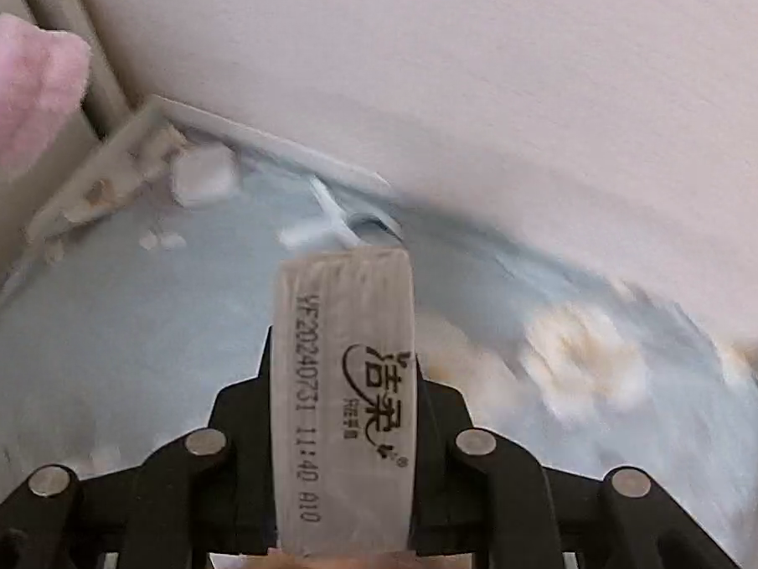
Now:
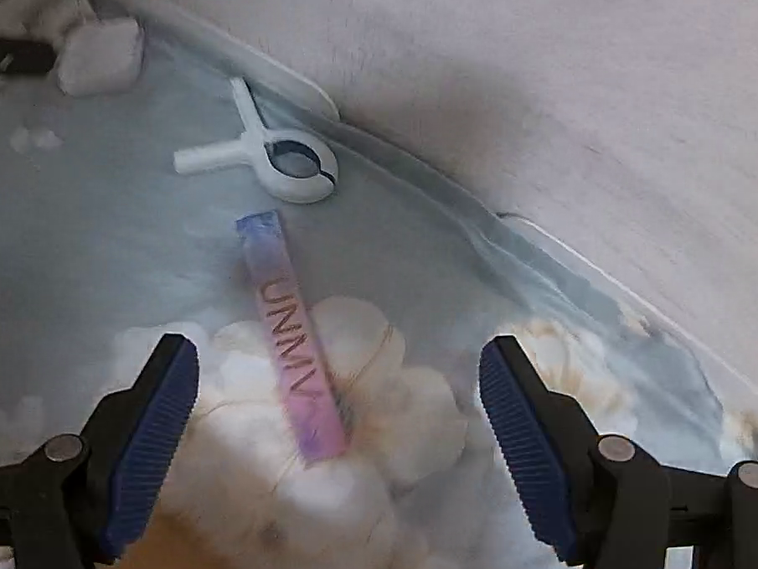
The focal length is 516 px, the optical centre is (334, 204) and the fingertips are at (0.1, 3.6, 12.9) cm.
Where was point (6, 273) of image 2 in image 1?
[157, 338]
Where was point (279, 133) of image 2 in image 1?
[354, 212]
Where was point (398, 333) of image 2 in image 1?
[459, 330]
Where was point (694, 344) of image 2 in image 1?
[681, 304]
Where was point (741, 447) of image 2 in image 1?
[742, 374]
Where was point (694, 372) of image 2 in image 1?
[685, 324]
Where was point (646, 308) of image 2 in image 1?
[633, 282]
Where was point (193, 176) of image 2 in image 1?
[296, 250]
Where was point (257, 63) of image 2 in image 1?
[326, 164]
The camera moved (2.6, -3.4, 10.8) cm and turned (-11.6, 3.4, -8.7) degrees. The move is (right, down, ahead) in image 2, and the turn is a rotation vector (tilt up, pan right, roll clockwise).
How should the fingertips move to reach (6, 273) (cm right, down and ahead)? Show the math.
In image 1: (157, 338)
Lens distortion: too large to triangulate
Estimated depth ≈ 24.4 cm
Right of the camera ≈ -18.3 cm
Down from the camera ≈ 3.8 cm
From the fingertips = (right, down, depth) - fingertips = (-18.3, 3.8, 24.4) - (0.1, 3.6, 12.9) = (-18.4, 0.2, 11.5) cm
Between the fingers? no
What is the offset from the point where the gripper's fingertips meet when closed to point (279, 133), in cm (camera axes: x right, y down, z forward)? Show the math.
In image 1: (354, 212)
Lens distortion: small
With the camera's turn undone = (354, 212) rotated by (11.6, -3.4, 8.7) degrees = (330, 107)
Shift in x = 330 - 279 = 51 px
Pixels from centre = 330 - 334 = -4 px
Depth = (focal length * move right - pixels from centre * move ahead) / shift = (516 * 2.6 - (-4) * 10.8) / 51 = (1341.6 - (-43.2)) / 51 = 1384.8 / 51 = 27.2 cm
Right of the camera = (x - centre x) * depth / focal length = (279 - 334) * 27.2 / 516 = -2.9 cm
Down from the camera = (y - centre y) * depth / focal length = (133 - 204) * 27.2 / 516 = -3.7 cm
From the fingertips = (right, down, depth) - fingertips = (-2.9, -3.7, 27.2) - (0.1, 3.6, 12.9) = (-3.0, -7.3, 14.3) cm
Between the fingers? no
